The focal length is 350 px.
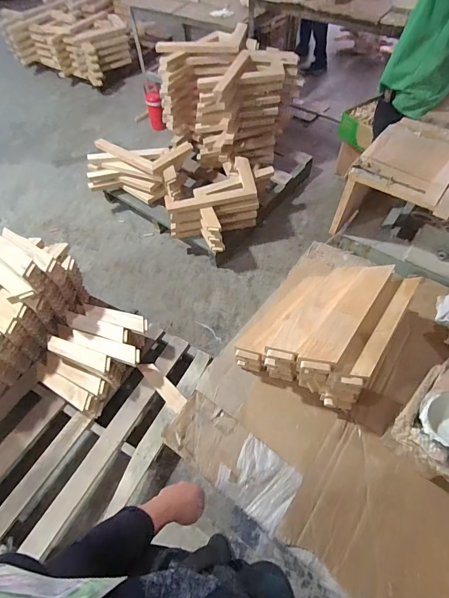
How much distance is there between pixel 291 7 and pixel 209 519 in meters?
2.27

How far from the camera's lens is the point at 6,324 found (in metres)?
1.25

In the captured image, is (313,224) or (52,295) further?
(313,224)

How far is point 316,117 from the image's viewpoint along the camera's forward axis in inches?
90.11

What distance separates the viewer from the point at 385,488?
0.67 meters

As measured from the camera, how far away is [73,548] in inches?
14.84

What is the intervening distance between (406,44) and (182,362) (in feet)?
4.58

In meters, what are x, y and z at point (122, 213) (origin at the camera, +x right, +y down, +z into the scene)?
(-0.580, -0.491, 2.007)

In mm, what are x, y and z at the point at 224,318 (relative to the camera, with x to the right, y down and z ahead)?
(1, 92, 1689)

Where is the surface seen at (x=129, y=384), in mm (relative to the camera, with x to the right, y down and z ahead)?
(-425, 385, 1575)

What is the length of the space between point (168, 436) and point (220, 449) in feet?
0.37

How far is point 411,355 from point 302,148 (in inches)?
66.39

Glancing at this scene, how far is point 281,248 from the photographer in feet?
6.07

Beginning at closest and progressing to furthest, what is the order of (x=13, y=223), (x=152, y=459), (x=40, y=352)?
1. (x=152, y=459)
2. (x=40, y=352)
3. (x=13, y=223)

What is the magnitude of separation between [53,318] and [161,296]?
50.4 centimetres

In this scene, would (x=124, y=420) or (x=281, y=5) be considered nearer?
(x=124, y=420)

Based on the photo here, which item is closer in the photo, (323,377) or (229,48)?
(323,377)

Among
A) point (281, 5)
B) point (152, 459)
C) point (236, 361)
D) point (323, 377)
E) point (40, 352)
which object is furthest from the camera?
point (281, 5)

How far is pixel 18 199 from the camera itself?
202.1cm

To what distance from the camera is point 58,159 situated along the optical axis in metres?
2.22

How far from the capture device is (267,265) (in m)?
1.78

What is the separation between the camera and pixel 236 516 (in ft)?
4.01

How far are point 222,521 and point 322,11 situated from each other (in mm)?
2185
